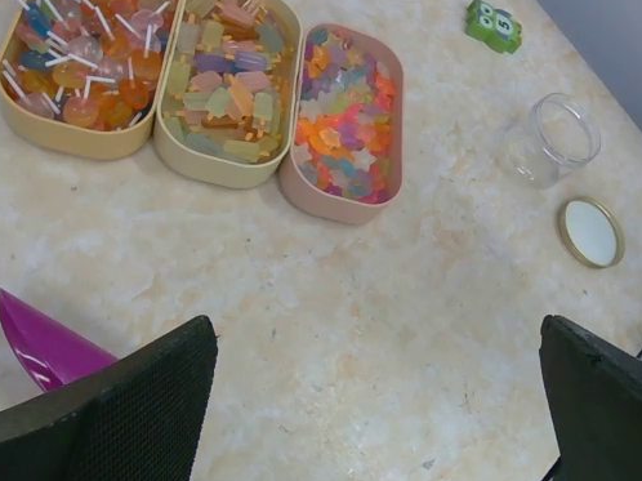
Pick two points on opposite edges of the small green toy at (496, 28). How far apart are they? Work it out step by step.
Real size: about 7.5 cm
Edge pixels: (467, 14), (521, 41)
Size in pixels = sqrt((521 - 467)^2 + (41 - 14)^2) = 60 px
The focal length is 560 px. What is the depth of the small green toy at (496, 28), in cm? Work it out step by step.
Distance from the camera = focal length * real size / size in pixels = 560 * 7.5 / 60 = 70.0 cm
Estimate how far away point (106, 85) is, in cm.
40.0
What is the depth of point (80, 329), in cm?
36.5
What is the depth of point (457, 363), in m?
0.48
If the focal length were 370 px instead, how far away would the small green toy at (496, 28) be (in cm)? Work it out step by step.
Distance from the camera = focal length * real size / size in pixels = 370 * 7.5 / 60 = 46.2 cm
